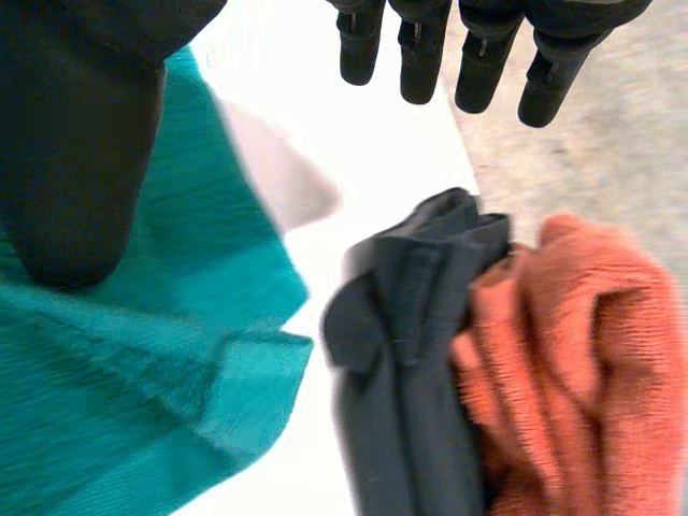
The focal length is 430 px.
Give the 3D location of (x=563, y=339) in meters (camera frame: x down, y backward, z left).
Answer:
(0.033, -0.162, -0.086)

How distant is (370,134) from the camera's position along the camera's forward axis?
0.317 meters

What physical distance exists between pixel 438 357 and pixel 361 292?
5.5cm

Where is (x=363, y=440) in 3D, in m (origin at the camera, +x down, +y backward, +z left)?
(0.083, -0.189, -0.011)

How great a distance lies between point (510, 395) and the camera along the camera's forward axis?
0.184m

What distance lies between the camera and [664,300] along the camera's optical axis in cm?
14.4

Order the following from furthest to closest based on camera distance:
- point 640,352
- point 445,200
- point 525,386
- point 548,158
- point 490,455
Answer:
point 548,158 → point 445,200 → point 490,455 → point 525,386 → point 640,352

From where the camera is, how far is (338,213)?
0.836ft

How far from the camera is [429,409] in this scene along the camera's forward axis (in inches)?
7.27

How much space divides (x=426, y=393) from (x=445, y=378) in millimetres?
12

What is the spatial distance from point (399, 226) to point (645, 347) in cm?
18.2

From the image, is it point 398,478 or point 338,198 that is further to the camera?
point 338,198

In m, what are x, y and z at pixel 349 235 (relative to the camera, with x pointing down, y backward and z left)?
(-0.011, -0.259, -0.006)

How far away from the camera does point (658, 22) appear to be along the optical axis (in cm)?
42.6

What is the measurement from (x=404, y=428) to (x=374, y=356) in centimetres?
3.4

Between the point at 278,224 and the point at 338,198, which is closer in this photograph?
the point at 278,224

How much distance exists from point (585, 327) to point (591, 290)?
0.051ft

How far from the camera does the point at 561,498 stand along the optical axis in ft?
0.603

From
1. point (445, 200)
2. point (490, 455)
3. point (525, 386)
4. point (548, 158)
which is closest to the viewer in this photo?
point (525, 386)

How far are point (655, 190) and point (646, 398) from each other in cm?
42.0

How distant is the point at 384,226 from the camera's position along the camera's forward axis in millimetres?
299

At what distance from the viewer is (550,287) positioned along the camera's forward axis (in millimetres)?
166

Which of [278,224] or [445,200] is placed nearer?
[278,224]
